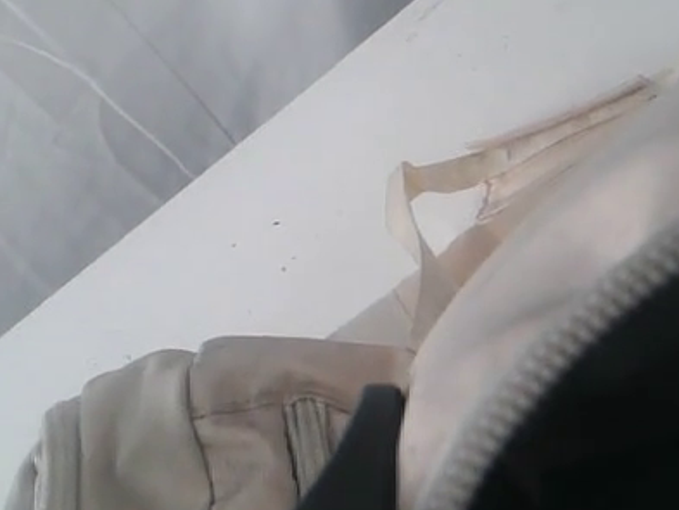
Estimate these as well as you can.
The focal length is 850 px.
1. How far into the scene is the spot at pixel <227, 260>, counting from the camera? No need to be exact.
58 centimetres
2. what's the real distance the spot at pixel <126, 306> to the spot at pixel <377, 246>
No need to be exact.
20 centimetres
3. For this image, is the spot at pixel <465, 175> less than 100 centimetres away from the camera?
yes
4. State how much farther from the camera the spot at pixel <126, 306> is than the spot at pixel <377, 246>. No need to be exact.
10 centimetres
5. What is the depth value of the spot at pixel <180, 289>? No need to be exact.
58 centimetres
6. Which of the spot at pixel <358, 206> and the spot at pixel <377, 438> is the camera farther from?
the spot at pixel <358, 206>
